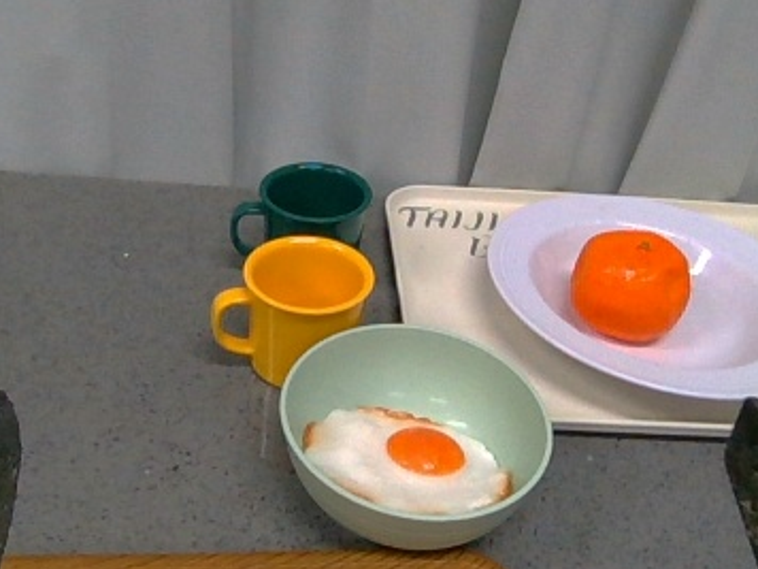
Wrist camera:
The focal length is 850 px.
[request] Quick check: width of the orange at pixel [631, 284]? Use a full sentence.
[reply] The estimated width of the orange at pixel [631, 284] is 74 mm.
[request] In this picture, how far from the camera is the plate at pixel [748, 344]? Use a full sentence.
[reply] The camera is separated from the plate at pixel [748, 344] by 577 mm.
[request] How far back from the lens is the orange at pixel [631, 284]? Use a full sentence.
[reply] The camera depth at the orange at pixel [631, 284] is 538 mm.
